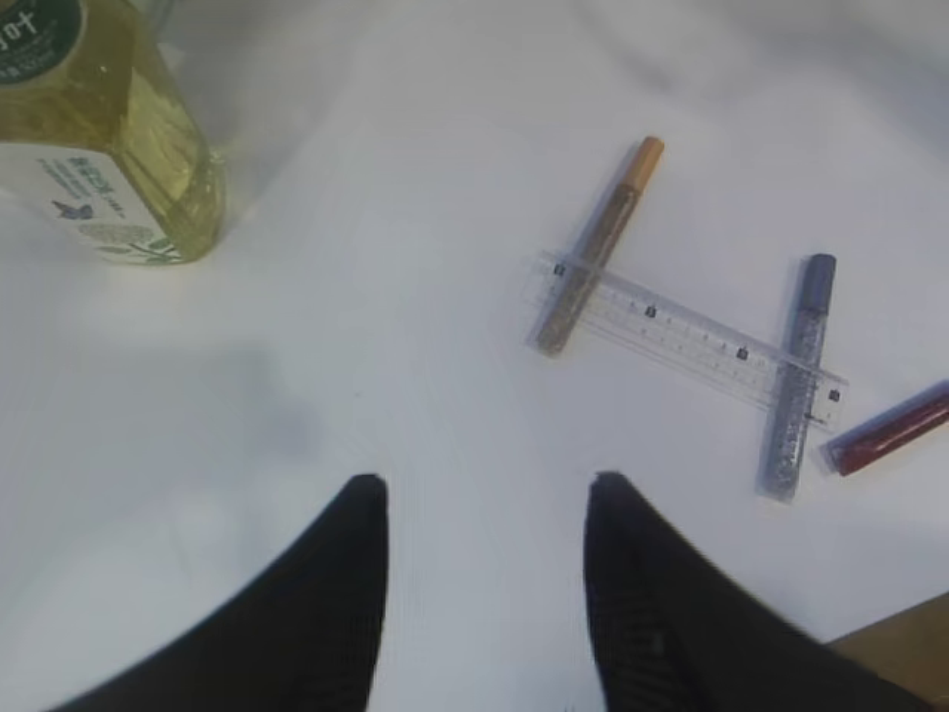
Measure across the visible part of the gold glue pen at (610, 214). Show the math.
True span ≈ 13.1 cm
Endpoints: (542, 352), (649, 137)
Span in the image = √((649 - 542)² + (352 - 137)²) = 240 px
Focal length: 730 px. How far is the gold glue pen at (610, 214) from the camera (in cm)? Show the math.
Depth = focal length · true span / span in the image = 730 · 13.1 / 240 = 39.8 cm
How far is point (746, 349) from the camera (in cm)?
37.3
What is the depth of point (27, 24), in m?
0.195
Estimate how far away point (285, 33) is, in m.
0.384
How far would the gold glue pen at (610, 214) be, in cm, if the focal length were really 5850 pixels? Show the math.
Depth = focal length · true span / span in the image = 5850 · 13.1 / 240 = 319.3 cm
